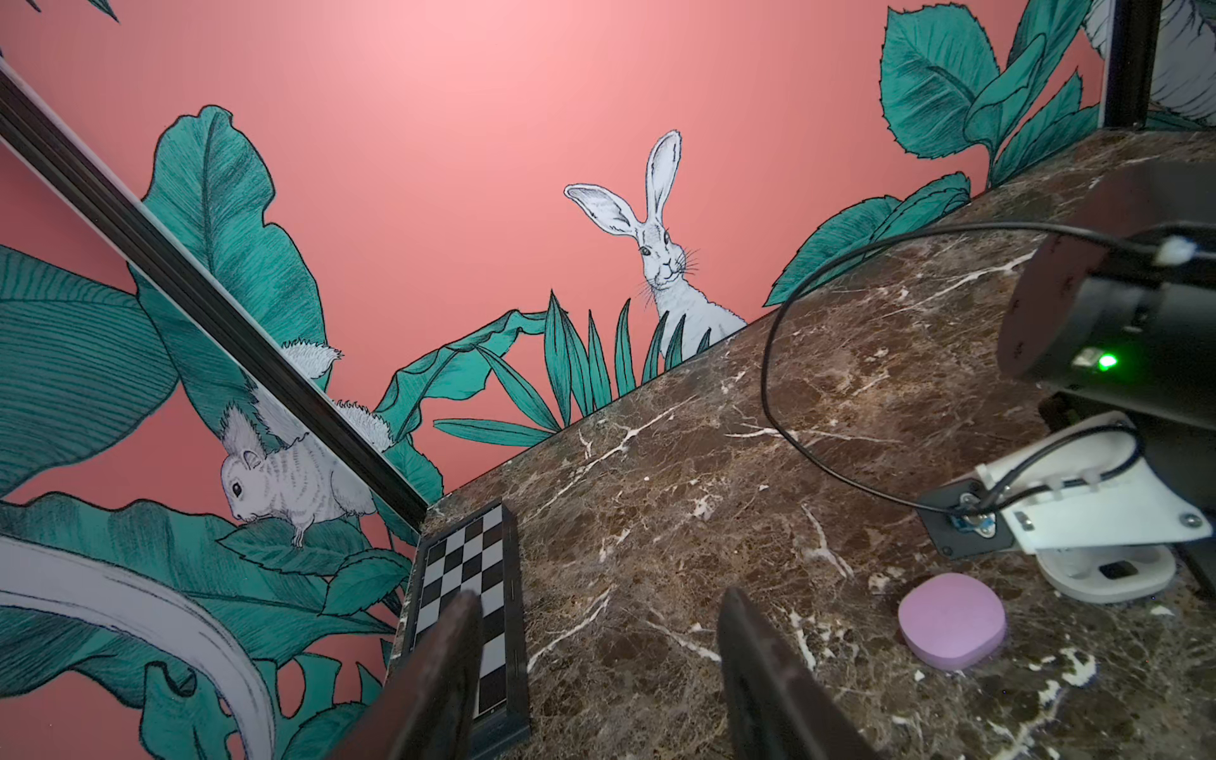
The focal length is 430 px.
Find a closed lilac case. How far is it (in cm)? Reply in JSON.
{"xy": [952, 621], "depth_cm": 26.7}
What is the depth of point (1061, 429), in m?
0.221
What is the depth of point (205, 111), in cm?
47.7
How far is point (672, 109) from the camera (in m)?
0.545
